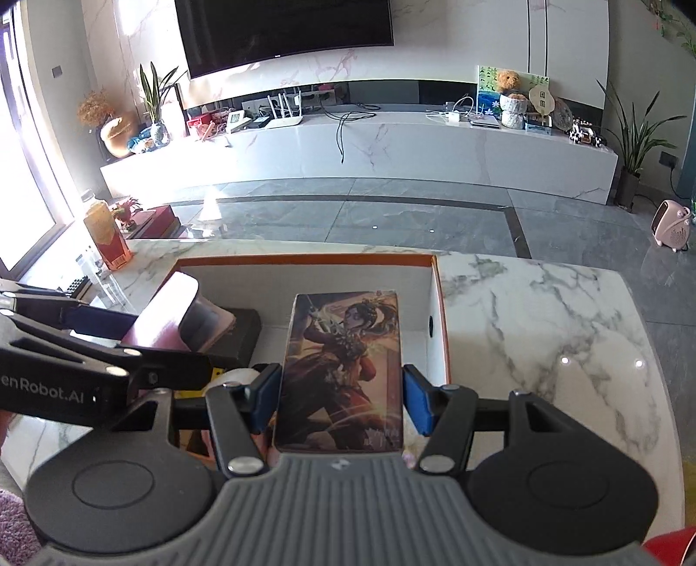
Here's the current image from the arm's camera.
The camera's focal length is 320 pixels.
Question: From the camera's viewpoint, is point (341, 26) closer in than point (169, 341)?
Answer: Nope.

Question: What's the z-distance of point (497, 445) from the camera?
Answer: 0.9 ft or so.

Question: Looking at this photo, what's the depth of the picture card box at pixel (344, 370)?
Answer: About 0.4 ft.

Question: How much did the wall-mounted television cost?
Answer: Can't tell from the photo.

Question: how far away is point (403, 156) from the camera in this shot
Answer: Estimated at 4.9 ft.

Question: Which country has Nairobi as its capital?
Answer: Nairobi is the capital of Kenya.

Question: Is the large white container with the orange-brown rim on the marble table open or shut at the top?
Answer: It is open at the top.

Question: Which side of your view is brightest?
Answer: The left side is brightest, where strong light comes in.

